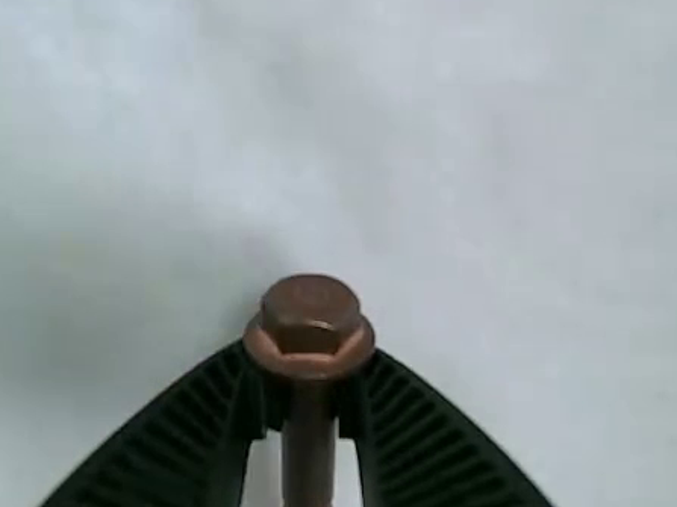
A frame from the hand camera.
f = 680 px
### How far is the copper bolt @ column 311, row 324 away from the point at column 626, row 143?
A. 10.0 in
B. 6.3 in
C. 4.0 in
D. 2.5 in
D.

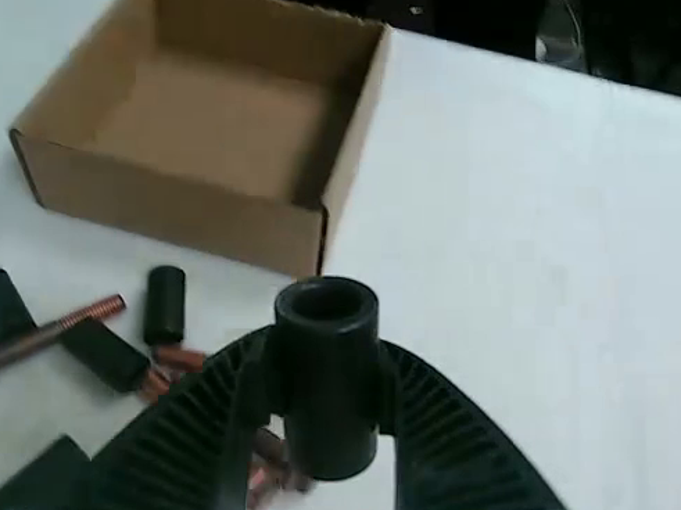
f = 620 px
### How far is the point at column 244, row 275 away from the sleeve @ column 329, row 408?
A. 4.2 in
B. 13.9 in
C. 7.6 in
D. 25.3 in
C.

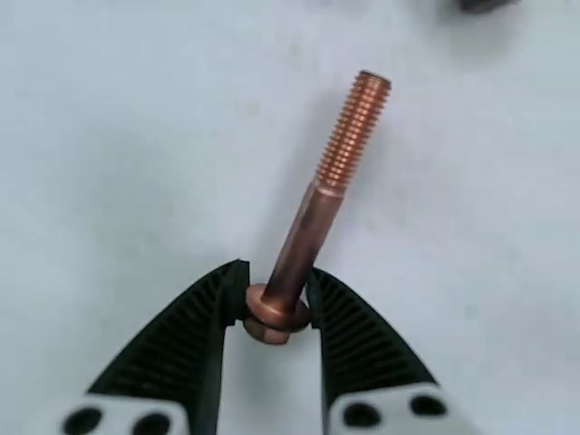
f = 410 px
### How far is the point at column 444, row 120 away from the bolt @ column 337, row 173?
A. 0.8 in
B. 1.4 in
B.

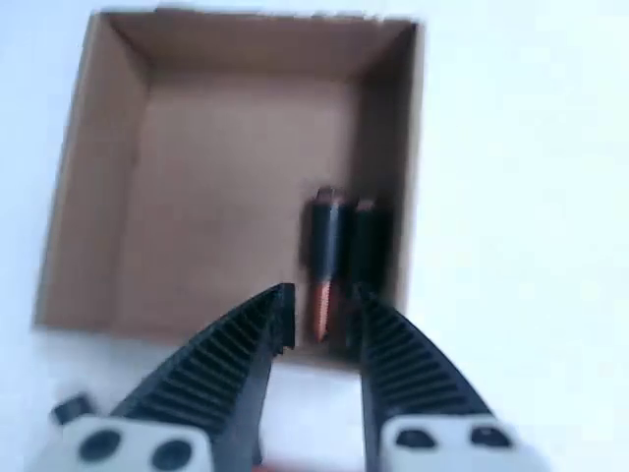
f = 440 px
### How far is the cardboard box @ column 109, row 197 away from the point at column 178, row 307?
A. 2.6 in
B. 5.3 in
A.

